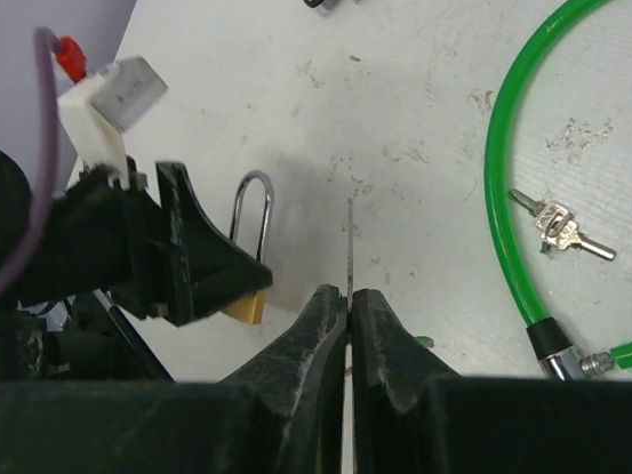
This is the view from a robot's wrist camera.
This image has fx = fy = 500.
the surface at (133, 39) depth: 646 mm
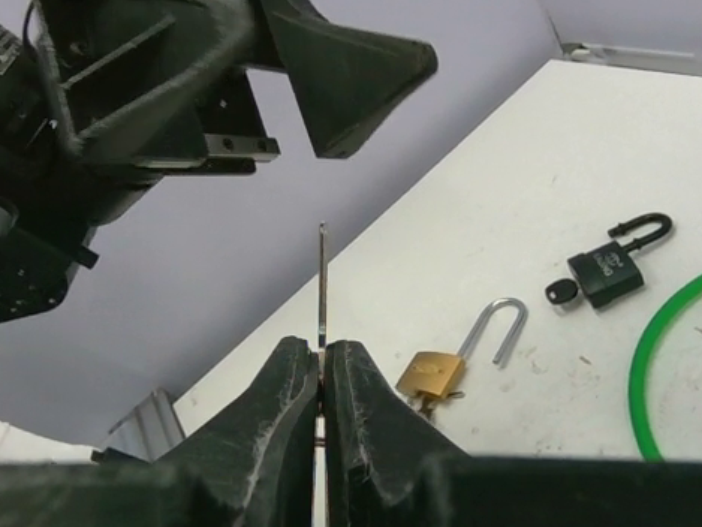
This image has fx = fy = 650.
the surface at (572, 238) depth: 660 mm
